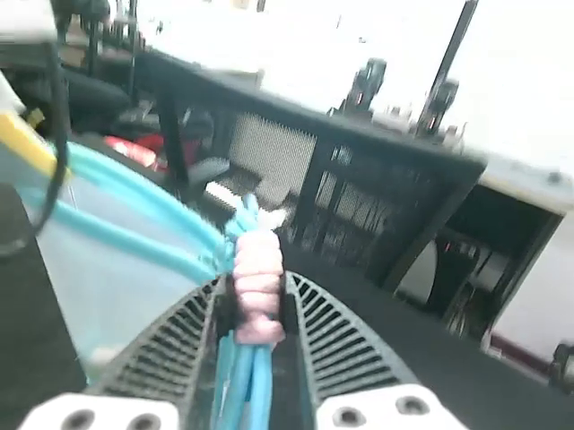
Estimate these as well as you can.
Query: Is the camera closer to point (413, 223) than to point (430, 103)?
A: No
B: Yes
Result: B
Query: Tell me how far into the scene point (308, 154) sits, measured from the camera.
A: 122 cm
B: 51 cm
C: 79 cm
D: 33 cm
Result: B
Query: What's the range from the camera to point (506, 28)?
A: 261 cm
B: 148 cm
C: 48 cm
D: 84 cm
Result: B
